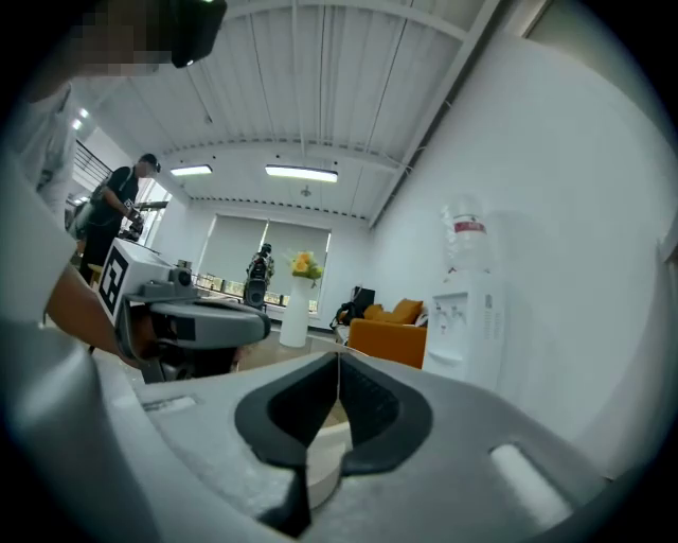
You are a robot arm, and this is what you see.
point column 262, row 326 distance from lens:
0.125 m.
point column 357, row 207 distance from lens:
3.761 m.
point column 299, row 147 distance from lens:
2.128 m.
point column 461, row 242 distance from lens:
0.739 m.
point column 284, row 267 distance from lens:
3.972 m.
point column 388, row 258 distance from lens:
2.724 m.
